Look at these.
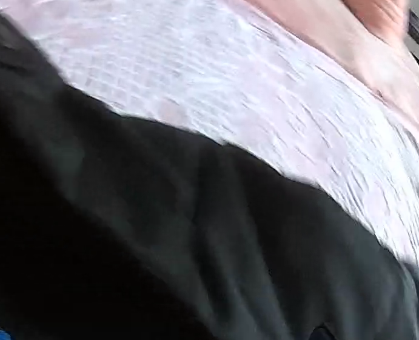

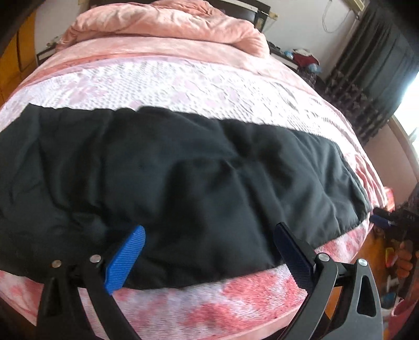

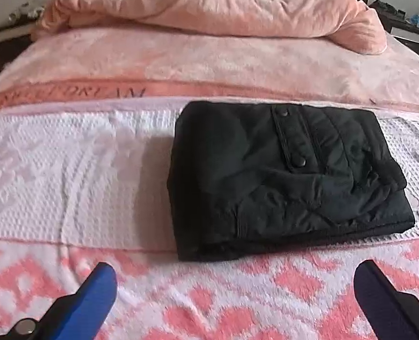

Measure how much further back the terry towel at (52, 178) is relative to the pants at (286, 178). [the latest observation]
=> 10 cm
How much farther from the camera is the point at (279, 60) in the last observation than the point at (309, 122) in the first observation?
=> 41 cm
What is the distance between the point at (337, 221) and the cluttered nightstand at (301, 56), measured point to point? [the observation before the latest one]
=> 226 cm
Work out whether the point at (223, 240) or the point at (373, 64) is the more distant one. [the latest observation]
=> the point at (373, 64)
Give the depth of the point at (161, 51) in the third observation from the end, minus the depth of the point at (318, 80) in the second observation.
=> -151 cm
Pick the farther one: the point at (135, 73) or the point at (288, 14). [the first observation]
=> the point at (288, 14)
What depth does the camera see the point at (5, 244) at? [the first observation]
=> 14 cm
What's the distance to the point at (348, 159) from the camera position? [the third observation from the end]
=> 40 cm
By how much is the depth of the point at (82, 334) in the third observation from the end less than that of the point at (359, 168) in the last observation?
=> 23 cm
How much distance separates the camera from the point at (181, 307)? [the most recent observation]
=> 31 cm
